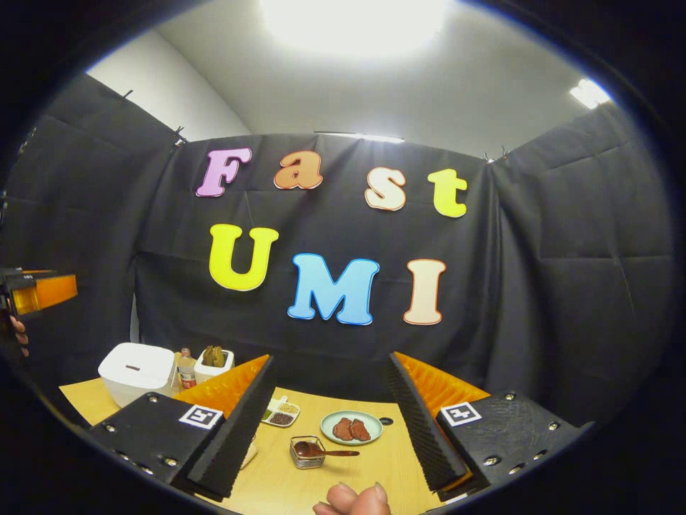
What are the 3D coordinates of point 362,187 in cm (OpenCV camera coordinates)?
(8.9, -35.1, 97.1)

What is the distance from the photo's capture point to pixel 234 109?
6.894 feet

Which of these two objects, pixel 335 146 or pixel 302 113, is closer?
pixel 335 146

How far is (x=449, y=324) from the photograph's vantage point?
2.780 feet

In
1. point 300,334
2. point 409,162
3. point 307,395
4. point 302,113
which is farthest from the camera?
point 302,113

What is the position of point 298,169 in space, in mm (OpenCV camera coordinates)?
(-199, -458, 968)

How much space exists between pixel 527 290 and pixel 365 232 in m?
0.796

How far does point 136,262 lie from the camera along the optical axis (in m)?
0.826

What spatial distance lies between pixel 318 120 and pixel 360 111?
56.7 cm

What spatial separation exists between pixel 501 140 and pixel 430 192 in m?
2.243

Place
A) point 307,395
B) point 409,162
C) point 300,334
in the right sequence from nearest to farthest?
point 307,395 < point 300,334 < point 409,162

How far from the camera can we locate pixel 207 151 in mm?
932

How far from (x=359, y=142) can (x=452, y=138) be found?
6.791 ft

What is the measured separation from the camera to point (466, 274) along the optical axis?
89.0 cm

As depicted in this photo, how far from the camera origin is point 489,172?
0.981 m

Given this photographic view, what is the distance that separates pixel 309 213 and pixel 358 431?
36.95 inches

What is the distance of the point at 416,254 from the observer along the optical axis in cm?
91.8

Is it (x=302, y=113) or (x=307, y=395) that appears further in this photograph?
(x=302, y=113)

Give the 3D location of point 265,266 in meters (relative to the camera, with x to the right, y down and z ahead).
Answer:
(-0.317, 0.041, 0.908)

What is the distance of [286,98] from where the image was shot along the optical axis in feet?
6.440

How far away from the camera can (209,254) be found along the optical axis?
89.4 centimetres

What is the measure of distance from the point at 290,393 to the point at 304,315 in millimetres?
372
